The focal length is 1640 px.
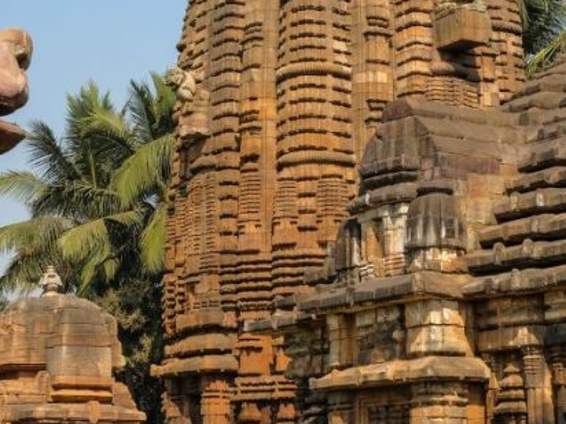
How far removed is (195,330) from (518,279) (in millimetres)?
11099

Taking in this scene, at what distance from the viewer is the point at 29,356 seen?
18.5 m

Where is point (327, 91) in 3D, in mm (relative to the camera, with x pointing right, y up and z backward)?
(740, 2003, -27057)

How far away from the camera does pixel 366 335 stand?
19771 mm

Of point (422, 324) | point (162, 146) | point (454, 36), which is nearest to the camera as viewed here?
point (422, 324)

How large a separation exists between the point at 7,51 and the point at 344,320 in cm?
1457

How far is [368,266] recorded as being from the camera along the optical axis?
20.0 metres

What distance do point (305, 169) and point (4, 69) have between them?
2109 cm

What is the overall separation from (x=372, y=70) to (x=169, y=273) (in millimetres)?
5740

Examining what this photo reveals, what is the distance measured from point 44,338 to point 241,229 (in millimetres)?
9878

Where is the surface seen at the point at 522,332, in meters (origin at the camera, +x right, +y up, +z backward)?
(2.71, -1.36, -18.54)

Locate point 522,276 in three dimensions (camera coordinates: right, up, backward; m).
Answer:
(2.68, -0.72, -18.31)

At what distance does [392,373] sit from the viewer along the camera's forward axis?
1875 centimetres

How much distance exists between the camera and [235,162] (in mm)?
28049

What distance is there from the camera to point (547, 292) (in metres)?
18.3

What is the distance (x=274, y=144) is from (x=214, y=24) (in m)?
2.74

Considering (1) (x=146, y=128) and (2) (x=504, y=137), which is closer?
(2) (x=504, y=137)

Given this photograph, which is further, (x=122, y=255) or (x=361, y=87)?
(x=122, y=255)

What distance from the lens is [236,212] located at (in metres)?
28.0

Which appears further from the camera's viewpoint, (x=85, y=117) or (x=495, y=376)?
(x=85, y=117)

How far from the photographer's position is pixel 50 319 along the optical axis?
18321 millimetres

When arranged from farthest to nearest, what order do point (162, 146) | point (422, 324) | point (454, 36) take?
point (162, 146), point (454, 36), point (422, 324)

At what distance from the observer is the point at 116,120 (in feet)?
146
